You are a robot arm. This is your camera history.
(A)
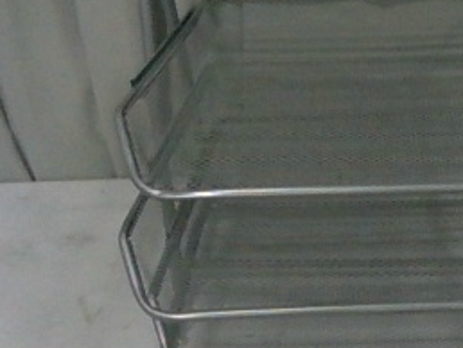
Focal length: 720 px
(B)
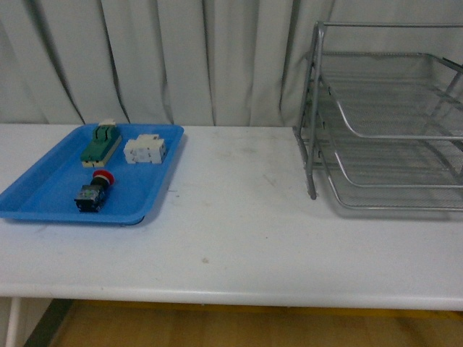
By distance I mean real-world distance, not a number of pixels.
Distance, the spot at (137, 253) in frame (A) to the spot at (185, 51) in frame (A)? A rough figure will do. Approximately 0.21 m
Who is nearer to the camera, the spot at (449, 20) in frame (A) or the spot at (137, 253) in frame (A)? The spot at (137, 253) in frame (A)
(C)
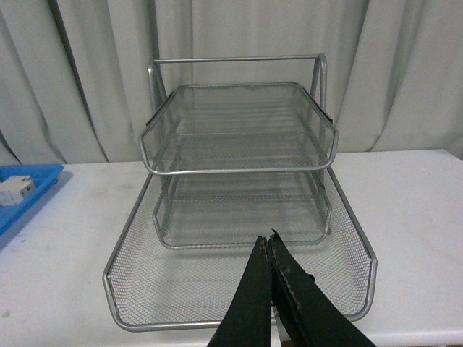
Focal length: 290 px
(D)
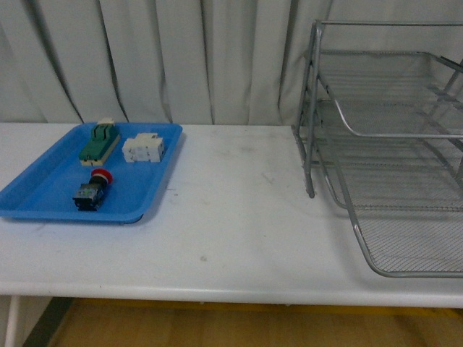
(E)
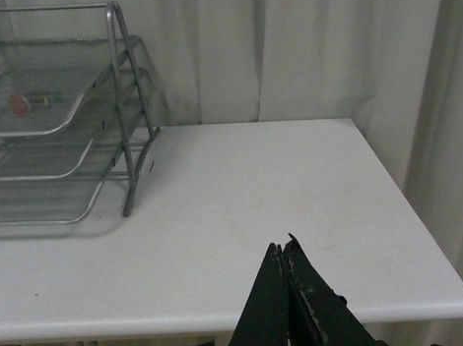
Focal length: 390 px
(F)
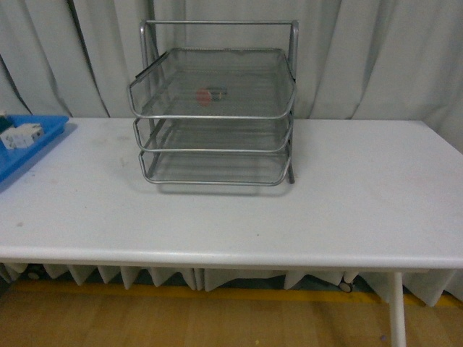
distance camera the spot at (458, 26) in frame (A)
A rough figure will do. Approximately 0.69 m
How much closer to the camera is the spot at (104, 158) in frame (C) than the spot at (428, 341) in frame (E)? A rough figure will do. 0.19 m
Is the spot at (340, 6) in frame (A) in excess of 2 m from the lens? No
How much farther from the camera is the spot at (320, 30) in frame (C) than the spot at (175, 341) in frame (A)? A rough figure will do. 0.11 m
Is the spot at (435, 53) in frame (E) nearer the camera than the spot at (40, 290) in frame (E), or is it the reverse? The spot at (40, 290) in frame (E)
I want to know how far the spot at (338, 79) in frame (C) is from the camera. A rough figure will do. Approximately 0.64 m
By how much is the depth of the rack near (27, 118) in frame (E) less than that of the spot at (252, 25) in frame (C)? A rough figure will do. 0.09 m
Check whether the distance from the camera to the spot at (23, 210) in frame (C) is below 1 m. Yes
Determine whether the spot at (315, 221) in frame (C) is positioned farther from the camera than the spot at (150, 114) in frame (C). No
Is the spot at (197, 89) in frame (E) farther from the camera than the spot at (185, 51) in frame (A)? Yes
